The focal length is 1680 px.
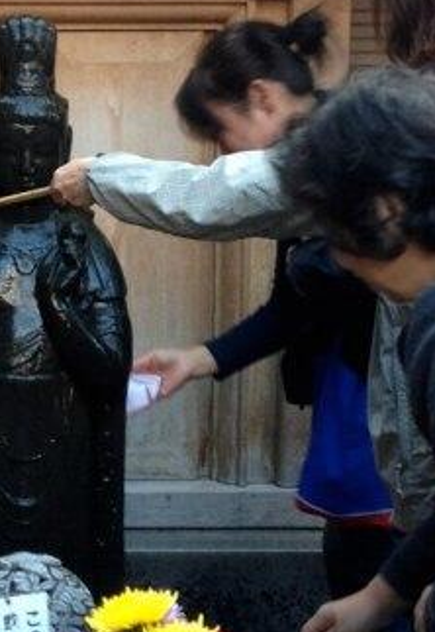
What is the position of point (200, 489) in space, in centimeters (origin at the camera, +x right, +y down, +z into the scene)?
(-6, 67, 646)

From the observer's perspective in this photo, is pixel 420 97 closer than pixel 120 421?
Yes

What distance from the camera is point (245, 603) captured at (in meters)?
6.26

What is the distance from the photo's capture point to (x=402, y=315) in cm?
341

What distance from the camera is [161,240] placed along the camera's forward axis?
649 cm

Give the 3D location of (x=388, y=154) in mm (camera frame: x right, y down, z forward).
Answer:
(243, -229, 2443)

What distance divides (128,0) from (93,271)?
213cm

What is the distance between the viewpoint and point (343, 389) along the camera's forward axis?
4.64 meters

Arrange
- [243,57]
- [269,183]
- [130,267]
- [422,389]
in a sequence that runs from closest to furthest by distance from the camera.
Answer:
[422,389] < [269,183] < [243,57] < [130,267]

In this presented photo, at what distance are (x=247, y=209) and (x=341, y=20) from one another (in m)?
3.10

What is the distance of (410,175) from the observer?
245 cm

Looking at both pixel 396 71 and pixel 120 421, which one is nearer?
pixel 396 71

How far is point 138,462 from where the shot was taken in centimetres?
655

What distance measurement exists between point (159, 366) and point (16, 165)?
2.08 feet

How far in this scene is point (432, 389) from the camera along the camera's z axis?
2360mm

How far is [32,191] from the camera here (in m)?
4.24

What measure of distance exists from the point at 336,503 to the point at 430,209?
7.41ft

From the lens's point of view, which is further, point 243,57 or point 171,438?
point 171,438

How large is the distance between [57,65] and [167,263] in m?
0.85

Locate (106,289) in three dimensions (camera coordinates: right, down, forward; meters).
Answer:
(-0.29, -0.07, 4.46)

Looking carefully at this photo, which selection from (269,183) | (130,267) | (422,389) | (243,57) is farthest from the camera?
(130,267)

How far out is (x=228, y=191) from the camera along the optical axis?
131 inches

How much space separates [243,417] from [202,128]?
7.20 feet
